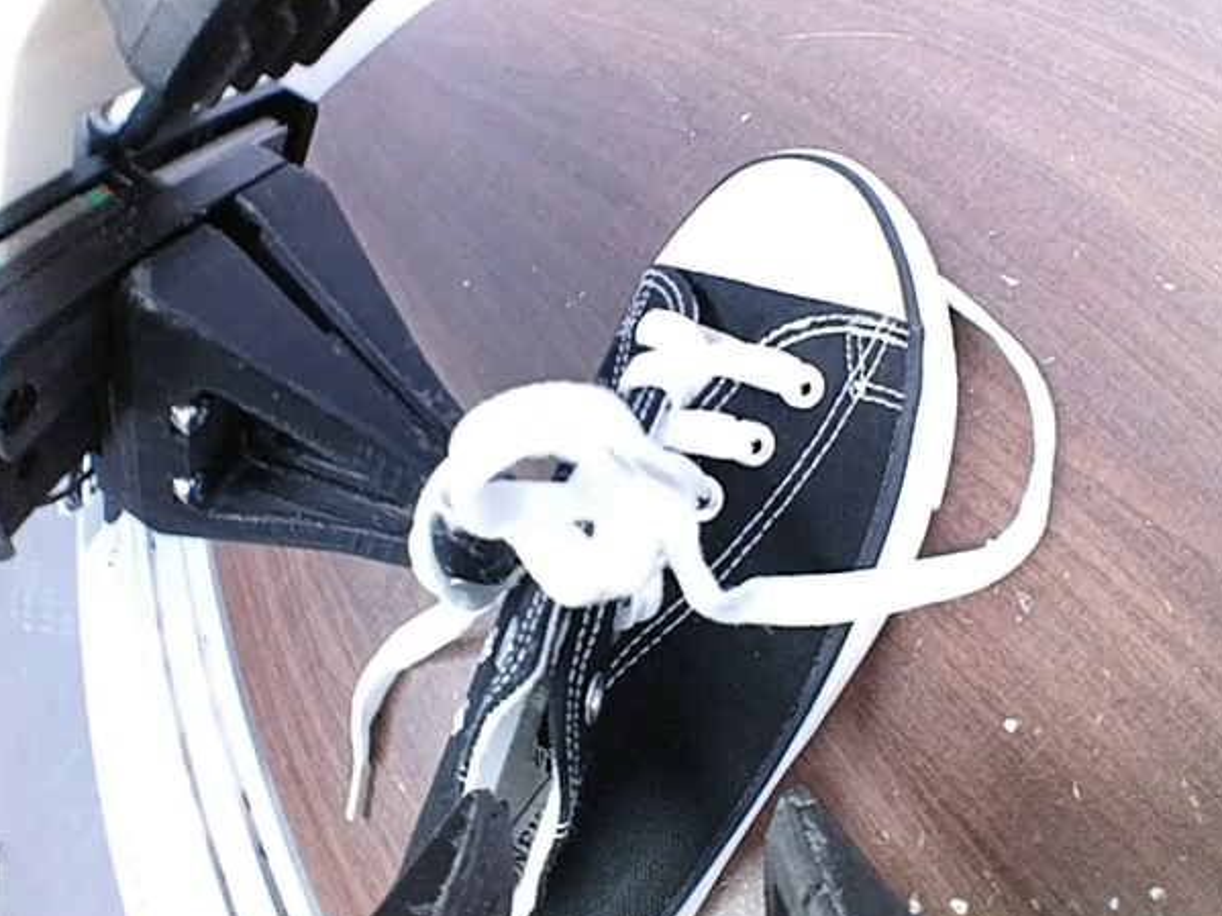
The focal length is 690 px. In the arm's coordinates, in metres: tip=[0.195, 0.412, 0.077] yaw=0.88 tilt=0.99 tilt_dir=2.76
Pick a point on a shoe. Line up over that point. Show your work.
Shoe: pixel (721, 541)
Where the gripper would land: (718, 814)
Gap right in the picture ≈ 0.006 m
Gap up in the picture ≈ 0.056 m
Picture right, in the arm's axes = (cos(yaw), sin(yaw)) = (cos(0.88), sin(0.88)) = (0.637, 0.771)
Picture up, in the arm's axes = (-sin(yaw), cos(yaw)) = (-0.771, 0.637)
Move = gap right * picture right + gap up * picture up = 0.006 * (0.637, 0.771) + 0.056 * (-0.771, 0.637) = (-0.039, 0.040) m
Goal = tip + move = (0.195, 0.412) + (-0.039, 0.040) = (0.156, 0.452) m
Distance to move = sqrt((-0.039)^2 + 0.040^2) = 0.056 m
Lined up already (within 0.02 m)? 0.056 >= 0.02, so no
